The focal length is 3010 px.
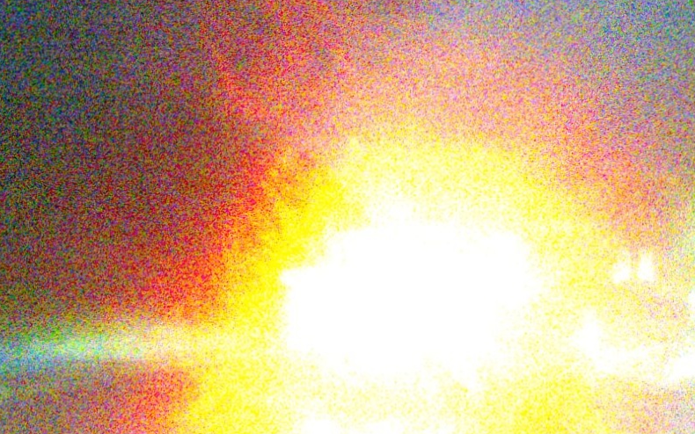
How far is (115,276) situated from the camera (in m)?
59.5

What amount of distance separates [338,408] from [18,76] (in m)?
20.1

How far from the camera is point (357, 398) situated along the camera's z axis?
110 feet

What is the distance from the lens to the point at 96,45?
173 feet

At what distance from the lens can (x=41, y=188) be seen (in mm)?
51849

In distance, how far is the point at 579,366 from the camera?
111ft

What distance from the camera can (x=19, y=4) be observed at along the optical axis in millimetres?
51695

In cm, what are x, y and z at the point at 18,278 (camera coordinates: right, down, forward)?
(-577, 107, 5266)

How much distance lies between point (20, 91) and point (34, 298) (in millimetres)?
3704

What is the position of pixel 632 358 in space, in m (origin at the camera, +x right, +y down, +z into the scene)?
(3.19, 1.58, 33.85)

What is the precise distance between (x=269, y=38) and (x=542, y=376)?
92.3ft

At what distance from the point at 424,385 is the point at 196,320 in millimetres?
29282

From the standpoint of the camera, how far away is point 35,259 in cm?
5227

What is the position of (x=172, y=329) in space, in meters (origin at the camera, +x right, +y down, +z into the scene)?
(-3.60, 2.29, 62.06)

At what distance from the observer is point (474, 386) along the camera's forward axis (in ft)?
110

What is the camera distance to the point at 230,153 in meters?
67.0
